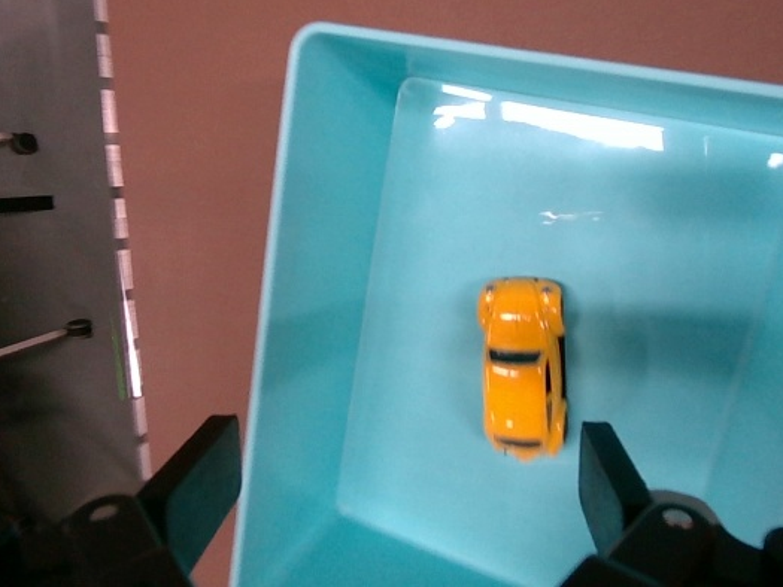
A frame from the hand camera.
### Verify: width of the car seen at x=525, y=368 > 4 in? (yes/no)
No

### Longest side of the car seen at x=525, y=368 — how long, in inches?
Around 4.0 in long.

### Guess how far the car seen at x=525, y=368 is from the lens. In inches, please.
Around 12.0 in.

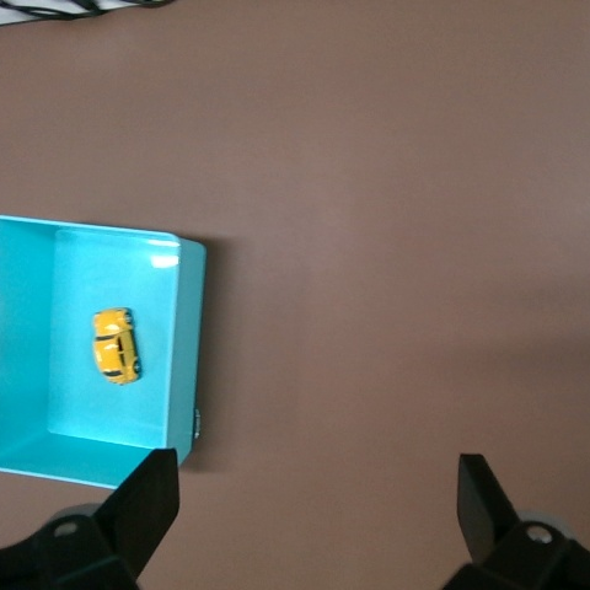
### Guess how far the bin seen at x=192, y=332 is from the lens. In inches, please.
Around 24.7 in.

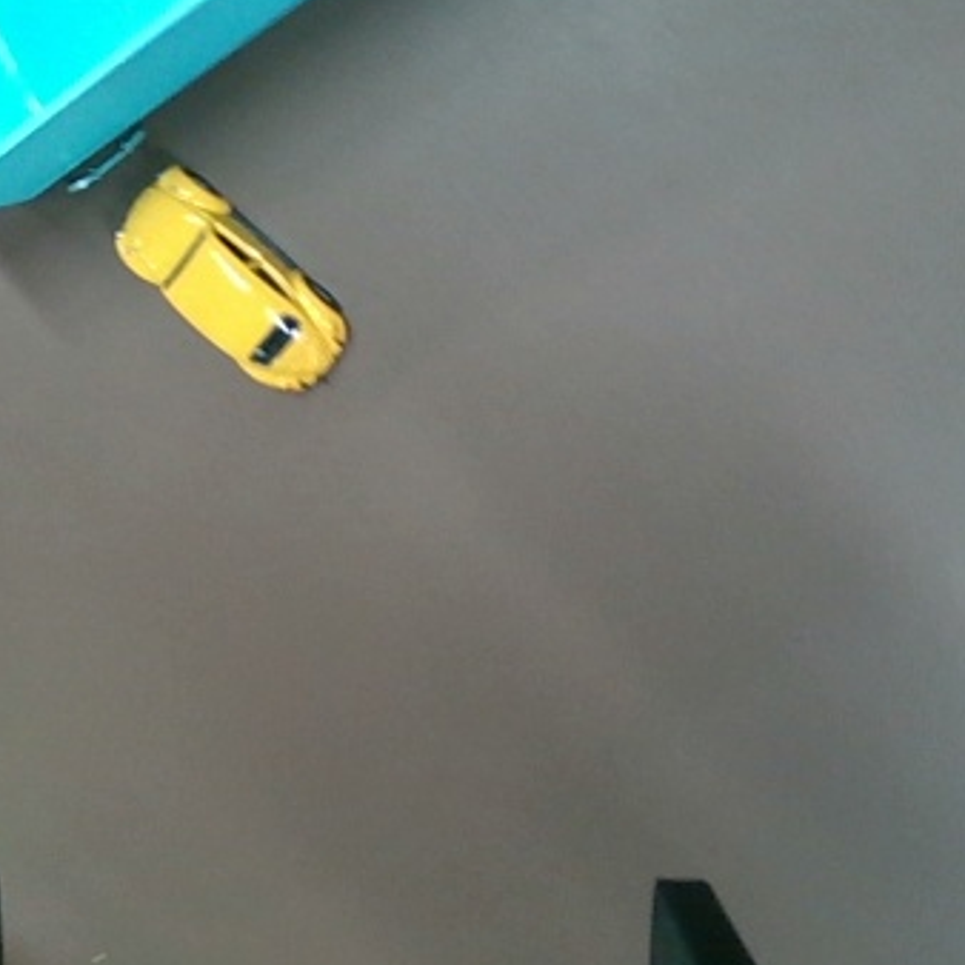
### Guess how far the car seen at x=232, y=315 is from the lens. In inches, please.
Around 17.8 in.

